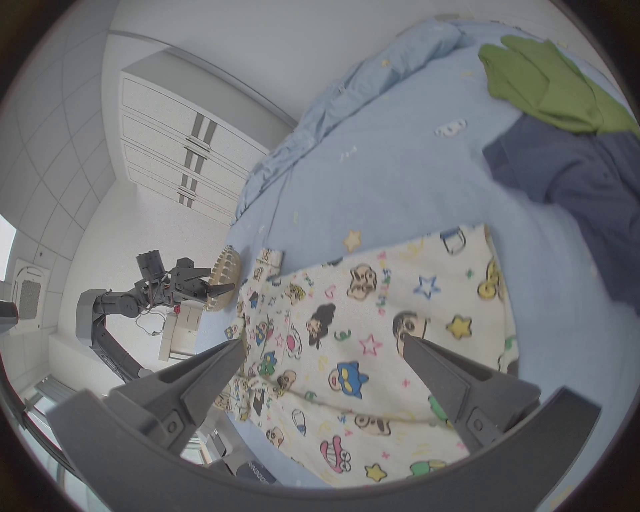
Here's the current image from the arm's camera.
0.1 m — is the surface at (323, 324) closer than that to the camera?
no
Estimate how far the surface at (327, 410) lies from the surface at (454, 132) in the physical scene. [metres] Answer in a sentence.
The surface at (327, 410) lies at a distance from the surface at (454, 132) of about 0.409 m.
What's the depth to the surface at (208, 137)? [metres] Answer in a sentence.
Measured from the camera, the surface at (208, 137) is 1.054 m away.
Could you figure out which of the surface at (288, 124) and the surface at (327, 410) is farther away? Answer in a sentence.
Seen from the camera, of the surface at (288, 124) and the surface at (327, 410) the further one is the surface at (288, 124).
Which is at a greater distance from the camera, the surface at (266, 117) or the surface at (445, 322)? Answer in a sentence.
Between the surface at (266, 117) and the surface at (445, 322), the one lying at greater depth is the surface at (266, 117).
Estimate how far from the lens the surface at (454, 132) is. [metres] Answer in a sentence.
The surface at (454, 132) appears at a camera distance of 0.177 m.
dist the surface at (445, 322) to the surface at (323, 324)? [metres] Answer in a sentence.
The surface at (323, 324) lies at a distance from the surface at (445, 322) of about 0.155 m.
